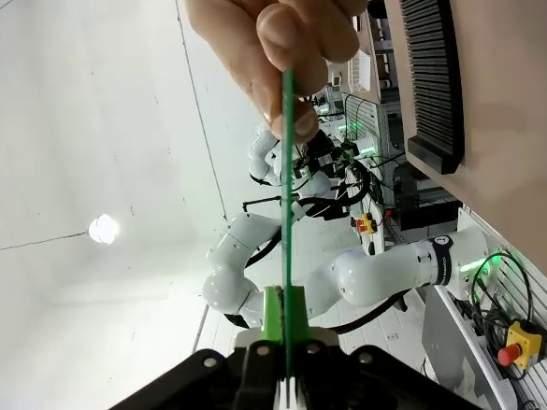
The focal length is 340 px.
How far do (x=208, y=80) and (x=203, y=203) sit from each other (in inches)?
77.63

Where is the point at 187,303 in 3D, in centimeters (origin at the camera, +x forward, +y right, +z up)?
(414.0, -111.7, -126.9)

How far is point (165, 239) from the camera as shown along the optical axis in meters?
5.65

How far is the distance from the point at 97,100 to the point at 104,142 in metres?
0.69

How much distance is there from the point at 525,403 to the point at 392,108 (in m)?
1.50

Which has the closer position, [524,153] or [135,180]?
[524,153]

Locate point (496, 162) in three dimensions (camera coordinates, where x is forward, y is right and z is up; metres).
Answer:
(0.432, 0.339, 0.066)

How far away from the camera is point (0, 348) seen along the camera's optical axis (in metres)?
3.12

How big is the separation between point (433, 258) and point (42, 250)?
551.3 cm

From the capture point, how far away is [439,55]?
1.636ft

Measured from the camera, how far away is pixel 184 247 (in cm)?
554.9

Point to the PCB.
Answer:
(284, 196)

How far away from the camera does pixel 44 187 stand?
15.238 feet

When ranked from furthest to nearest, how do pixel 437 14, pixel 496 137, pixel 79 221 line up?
pixel 79 221 → pixel 437 14 → pixel 496 137

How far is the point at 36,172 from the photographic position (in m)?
4.50

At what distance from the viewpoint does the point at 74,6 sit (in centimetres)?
396.4

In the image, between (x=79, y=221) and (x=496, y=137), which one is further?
(x=79, y=221)

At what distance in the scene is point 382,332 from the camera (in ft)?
9.82
